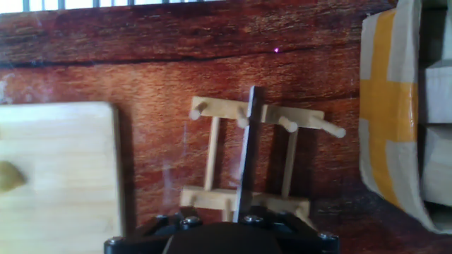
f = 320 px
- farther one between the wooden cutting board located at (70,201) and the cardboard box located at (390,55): The wooden cutting board.
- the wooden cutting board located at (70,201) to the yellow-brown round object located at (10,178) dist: 0.067m.
